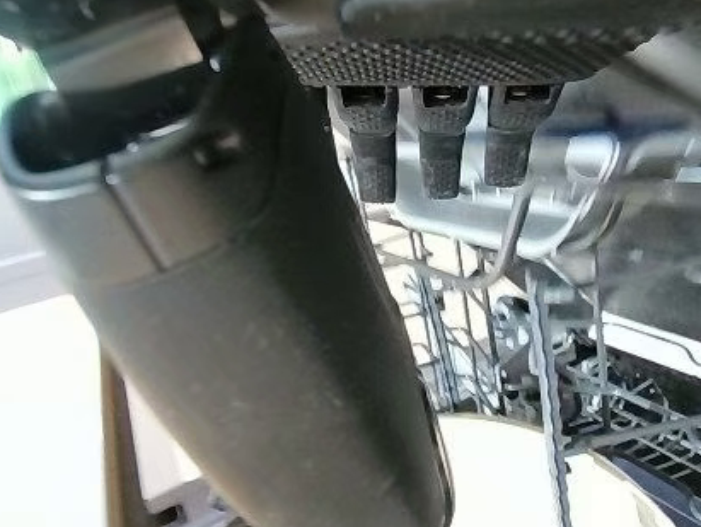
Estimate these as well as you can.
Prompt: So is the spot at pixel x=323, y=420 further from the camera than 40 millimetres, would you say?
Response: yes

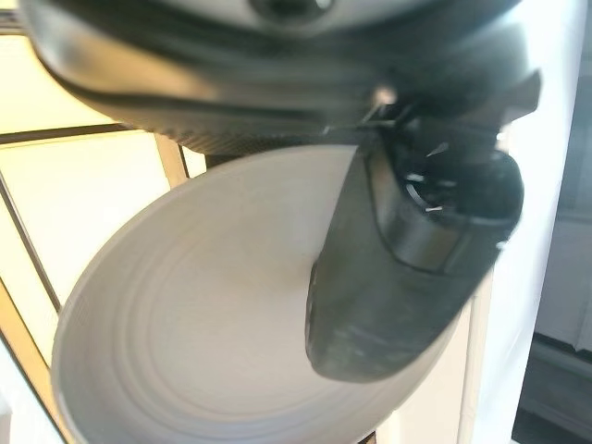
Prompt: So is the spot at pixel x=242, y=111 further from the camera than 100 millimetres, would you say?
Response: no

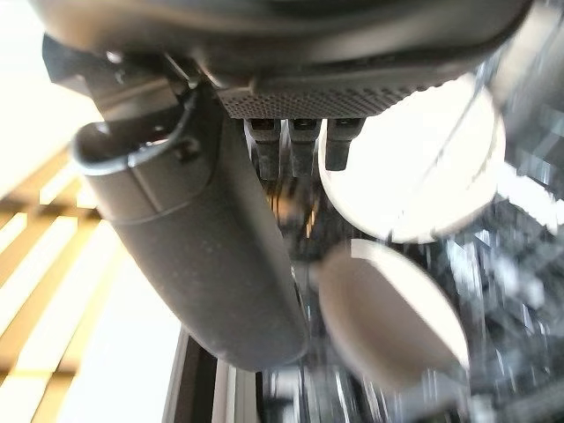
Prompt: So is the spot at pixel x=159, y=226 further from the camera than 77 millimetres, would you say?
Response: no

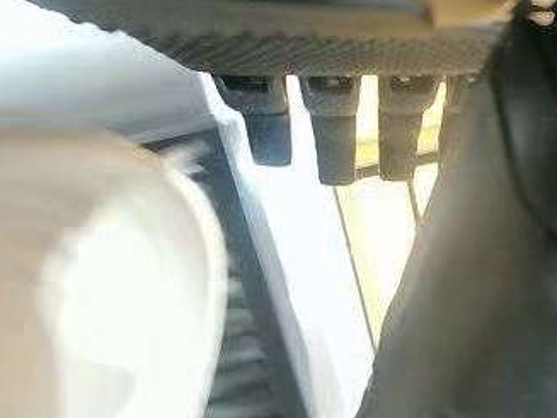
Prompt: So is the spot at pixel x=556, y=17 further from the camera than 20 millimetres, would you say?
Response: yes

